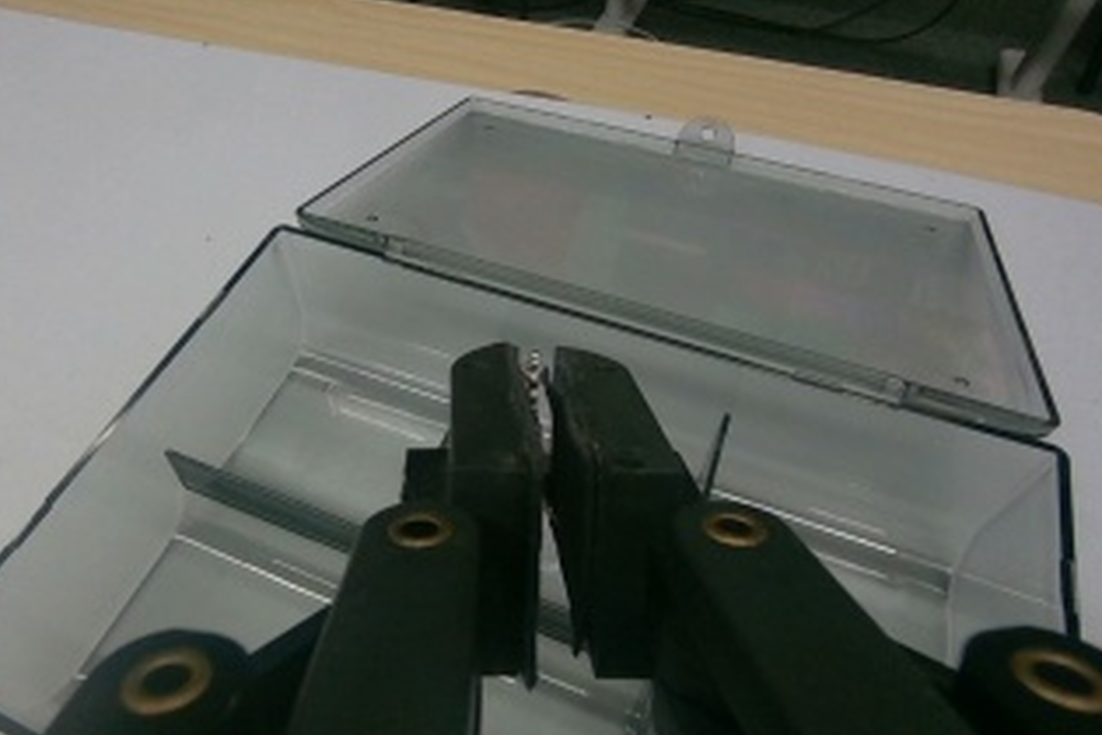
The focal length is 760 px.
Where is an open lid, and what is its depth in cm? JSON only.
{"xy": [704, 246], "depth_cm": 24.9}
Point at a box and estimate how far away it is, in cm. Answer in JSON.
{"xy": [253, 404], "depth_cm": 21.1}
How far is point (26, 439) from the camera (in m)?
0.21
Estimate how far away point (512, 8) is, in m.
1.59
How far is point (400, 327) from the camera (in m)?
0.23
